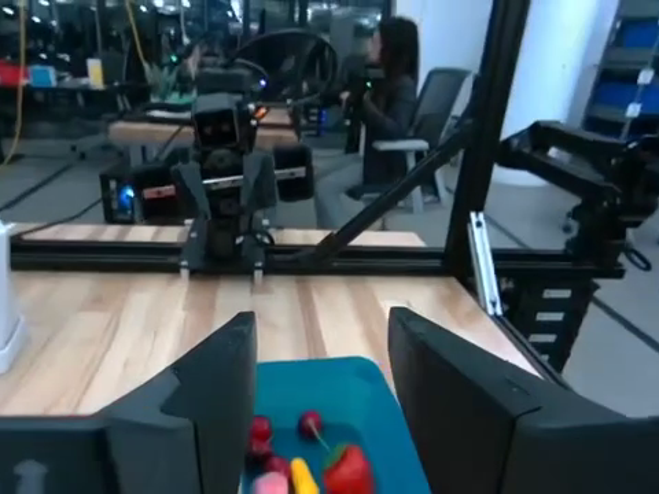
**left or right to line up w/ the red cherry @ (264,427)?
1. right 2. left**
2

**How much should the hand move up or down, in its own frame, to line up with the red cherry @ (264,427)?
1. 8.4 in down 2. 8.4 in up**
1

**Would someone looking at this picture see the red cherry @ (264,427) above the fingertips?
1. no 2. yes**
1

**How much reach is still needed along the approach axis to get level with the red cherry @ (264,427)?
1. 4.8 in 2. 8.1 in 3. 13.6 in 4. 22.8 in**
2

